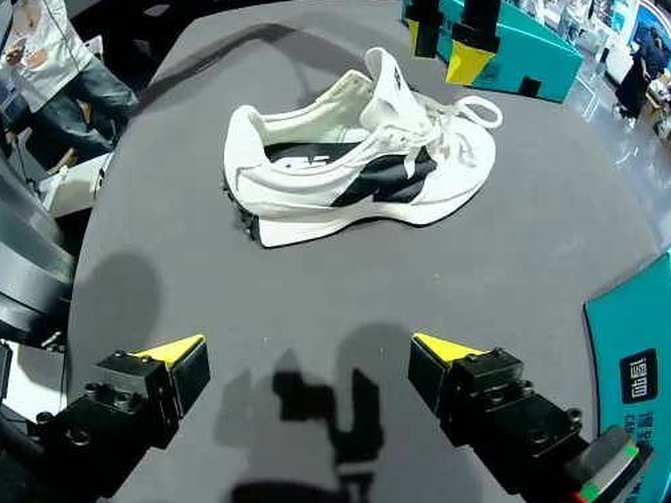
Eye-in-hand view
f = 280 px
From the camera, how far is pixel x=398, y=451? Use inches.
The depth is 7.5 in.
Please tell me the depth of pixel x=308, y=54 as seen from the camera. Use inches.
I'd estimate 17.4 in.
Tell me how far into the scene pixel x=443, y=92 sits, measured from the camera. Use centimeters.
Depth: 39.2 cm.
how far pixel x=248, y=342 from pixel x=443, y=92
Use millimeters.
My estimate is 456 mm.
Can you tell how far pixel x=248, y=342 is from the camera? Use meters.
Roughly 0.229 m.
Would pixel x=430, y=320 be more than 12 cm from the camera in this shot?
Yes.
